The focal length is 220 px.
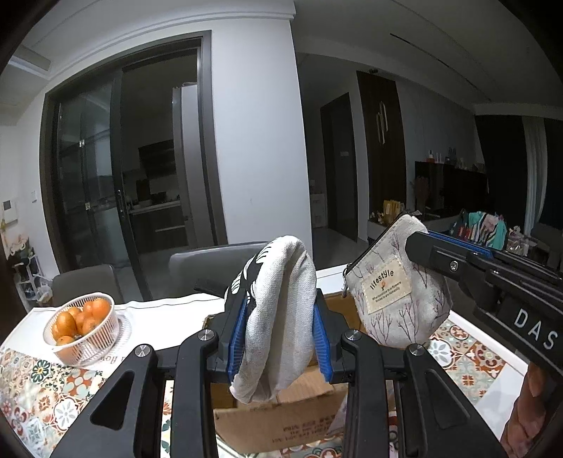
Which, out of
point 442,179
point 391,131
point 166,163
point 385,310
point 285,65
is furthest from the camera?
point 166,163

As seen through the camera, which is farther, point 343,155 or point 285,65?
point 343,155

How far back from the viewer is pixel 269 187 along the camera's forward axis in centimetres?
136.5

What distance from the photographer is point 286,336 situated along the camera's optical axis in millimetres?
96

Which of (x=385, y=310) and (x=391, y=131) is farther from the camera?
(x=391, y=131)

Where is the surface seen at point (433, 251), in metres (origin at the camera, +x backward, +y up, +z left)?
(-0.091, -0.006, -0.080)

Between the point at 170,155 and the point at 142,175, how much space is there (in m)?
0.587

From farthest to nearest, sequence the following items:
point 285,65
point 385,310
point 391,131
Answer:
point 391,131 > point 285,65 > point 385,310

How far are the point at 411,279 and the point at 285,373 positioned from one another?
86 mm

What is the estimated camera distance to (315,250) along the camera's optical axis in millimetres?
2778

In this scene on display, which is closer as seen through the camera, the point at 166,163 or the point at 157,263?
the point at 157,263

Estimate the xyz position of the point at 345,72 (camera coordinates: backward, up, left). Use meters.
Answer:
(-2.058, 2.135, -0.850)

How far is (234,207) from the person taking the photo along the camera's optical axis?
4.421ft

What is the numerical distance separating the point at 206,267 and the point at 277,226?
0.864 meters

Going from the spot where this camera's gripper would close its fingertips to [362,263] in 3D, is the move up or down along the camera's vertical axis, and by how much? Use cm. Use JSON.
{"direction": "up", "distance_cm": 2.0}

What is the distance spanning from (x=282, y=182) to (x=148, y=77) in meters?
1.736

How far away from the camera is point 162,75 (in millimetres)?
1419

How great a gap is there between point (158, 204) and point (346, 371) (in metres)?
3.524

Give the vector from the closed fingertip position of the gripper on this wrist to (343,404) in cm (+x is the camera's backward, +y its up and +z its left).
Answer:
(-2.2, -11.8, -6.0)

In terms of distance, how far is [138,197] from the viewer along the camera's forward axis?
3043mm

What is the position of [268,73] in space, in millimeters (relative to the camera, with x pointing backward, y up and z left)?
(-1132, 1111, 68)

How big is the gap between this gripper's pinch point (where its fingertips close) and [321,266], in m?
2.250

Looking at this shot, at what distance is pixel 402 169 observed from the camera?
7.858ft

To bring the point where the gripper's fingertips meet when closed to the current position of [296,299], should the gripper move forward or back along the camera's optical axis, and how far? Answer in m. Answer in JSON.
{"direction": "back", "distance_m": 0.032}

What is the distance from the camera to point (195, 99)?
1.211 m

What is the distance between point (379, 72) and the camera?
1890 millimetres

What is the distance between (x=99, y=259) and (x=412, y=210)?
11.466 feet
